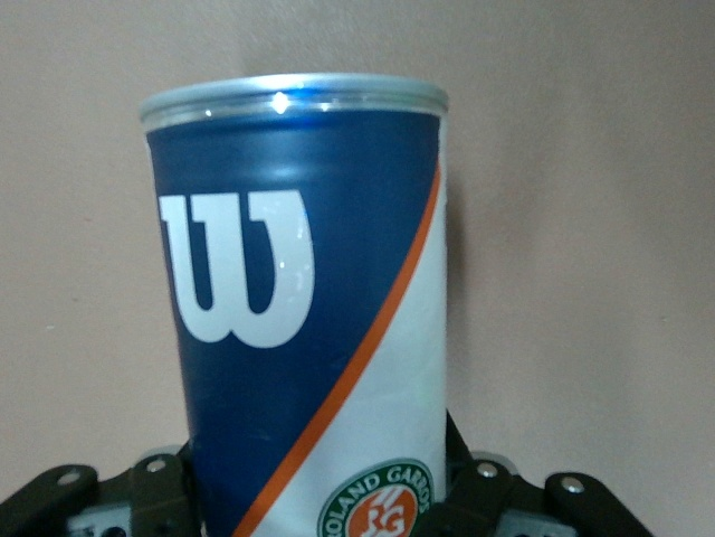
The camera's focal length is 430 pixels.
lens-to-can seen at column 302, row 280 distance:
8.2 cm
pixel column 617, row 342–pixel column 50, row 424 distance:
26.1 cm
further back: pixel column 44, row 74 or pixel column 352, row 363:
Pixel column 44, row 74
